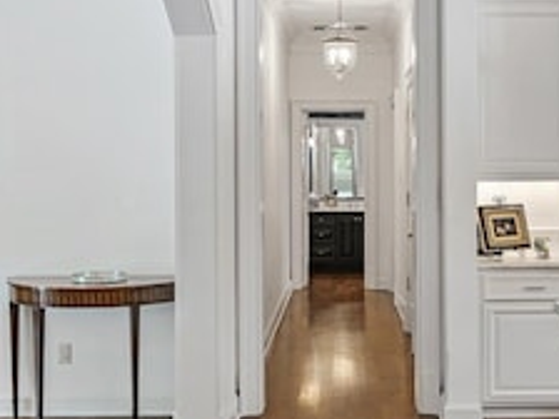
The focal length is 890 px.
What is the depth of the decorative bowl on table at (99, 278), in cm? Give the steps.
Edge pixels: (71, 277), (127, 276)
Physical size ~ 30.5 cm
Apparent size = sqrt((127 - 71)**2 + (277 - 276)**2) = 56 px
Distance from the camera = focal length * physical size / apparent size = 890 * 30.5 / 56 = 484.7 cm
